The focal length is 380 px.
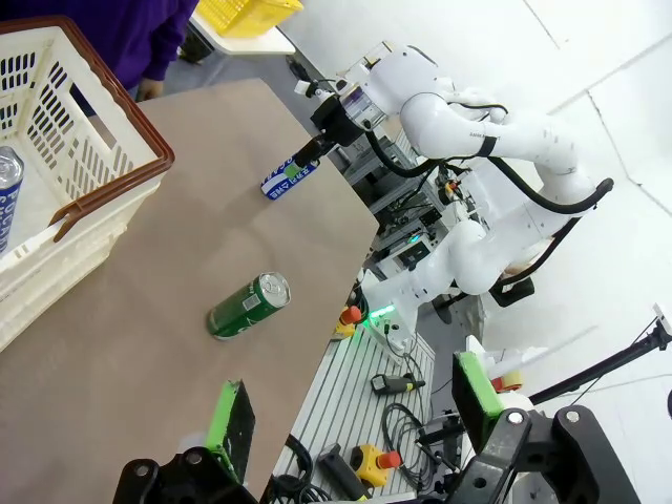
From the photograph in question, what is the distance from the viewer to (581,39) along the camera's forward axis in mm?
2565

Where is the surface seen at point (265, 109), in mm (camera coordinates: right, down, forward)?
(-165, -381, 903)

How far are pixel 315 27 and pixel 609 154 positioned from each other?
3.192m

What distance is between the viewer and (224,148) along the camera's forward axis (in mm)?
690

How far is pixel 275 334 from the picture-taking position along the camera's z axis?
1.891 feet

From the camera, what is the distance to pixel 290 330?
0.600 metres

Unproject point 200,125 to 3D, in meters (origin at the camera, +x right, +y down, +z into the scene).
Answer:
(-0.248, -0.257, 0.667)

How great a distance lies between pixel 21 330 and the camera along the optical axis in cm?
27.8

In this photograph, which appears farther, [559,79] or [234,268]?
[559,79]

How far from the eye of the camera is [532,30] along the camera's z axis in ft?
8.787

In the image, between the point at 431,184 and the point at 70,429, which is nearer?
the point at 70,429

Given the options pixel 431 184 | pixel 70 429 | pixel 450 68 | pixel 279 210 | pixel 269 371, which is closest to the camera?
pixel 70 429

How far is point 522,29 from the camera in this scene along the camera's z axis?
2705 mm

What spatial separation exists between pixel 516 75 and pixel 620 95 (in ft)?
3.752

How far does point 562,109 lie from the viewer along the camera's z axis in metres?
2.993

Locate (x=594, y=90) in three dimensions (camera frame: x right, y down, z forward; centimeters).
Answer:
(253.8, -163.0, 278.0)

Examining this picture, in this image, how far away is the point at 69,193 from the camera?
38.1 cm

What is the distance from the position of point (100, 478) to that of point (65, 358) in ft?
0.421

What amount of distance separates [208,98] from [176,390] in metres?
0.585

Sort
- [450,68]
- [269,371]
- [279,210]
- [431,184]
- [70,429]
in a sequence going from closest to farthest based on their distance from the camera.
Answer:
[70,429] < [269,371] < [279,210] < [431,184] < [450,68]

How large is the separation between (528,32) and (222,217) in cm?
351.5

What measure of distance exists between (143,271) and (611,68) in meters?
4.082

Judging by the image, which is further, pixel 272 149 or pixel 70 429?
pixel 272 149
